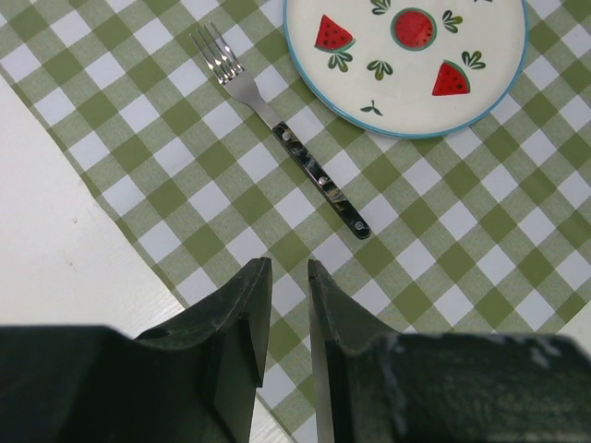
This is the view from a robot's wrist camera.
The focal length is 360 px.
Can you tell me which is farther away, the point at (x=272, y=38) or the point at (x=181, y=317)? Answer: point at (x=272, y=38)
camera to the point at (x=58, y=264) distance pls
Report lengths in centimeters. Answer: 28.0
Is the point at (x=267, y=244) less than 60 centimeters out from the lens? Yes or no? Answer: yes
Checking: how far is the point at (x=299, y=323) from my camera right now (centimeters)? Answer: 28.4
